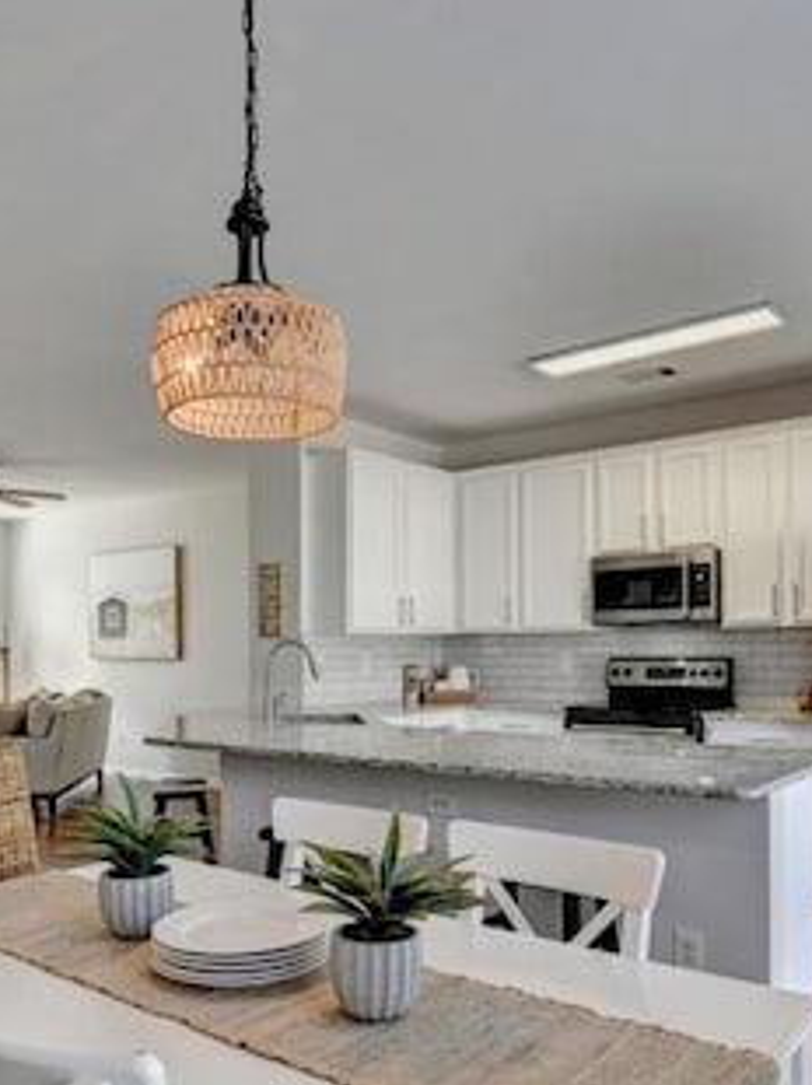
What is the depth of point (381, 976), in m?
1.403
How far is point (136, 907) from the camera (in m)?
1.821
